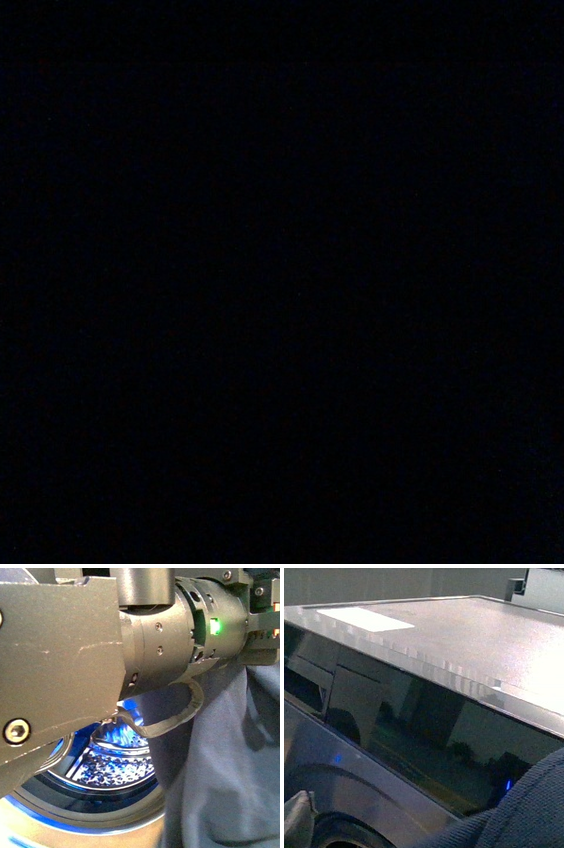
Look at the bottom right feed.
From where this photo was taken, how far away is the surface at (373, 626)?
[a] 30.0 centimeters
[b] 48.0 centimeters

b

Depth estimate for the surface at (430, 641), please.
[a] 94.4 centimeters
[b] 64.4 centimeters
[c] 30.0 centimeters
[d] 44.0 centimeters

d

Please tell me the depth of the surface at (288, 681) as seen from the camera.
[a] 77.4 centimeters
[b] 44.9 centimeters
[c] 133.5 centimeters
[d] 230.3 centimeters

b

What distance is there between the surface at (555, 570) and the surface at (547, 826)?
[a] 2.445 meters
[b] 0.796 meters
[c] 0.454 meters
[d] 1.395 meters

b

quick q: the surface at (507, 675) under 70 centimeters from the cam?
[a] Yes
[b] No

a

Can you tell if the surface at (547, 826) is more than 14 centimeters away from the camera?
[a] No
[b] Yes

a

